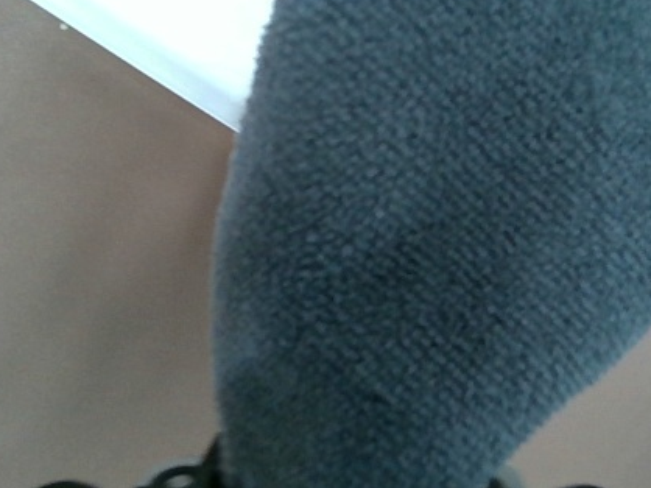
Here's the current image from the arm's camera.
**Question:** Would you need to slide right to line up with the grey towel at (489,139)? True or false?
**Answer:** true

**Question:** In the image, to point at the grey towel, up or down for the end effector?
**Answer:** up

